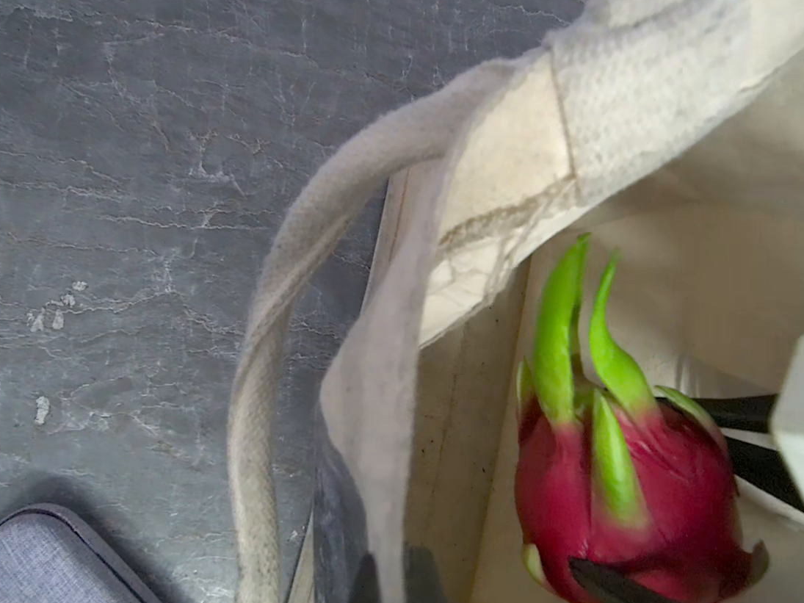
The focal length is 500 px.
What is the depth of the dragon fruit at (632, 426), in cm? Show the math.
Actual size ≈ 7.2 cm
Opposite edges: (516, 470), (696, 403)
Size in pixels = √((696 - 516)² + (470 - 403)²) = 192 px
Depth = focal length × actual size / size in pixels = 500 × 7.2 / 192 = 18.8 cm
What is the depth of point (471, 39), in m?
0.389
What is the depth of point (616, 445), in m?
0.174
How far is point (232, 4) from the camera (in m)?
0.335
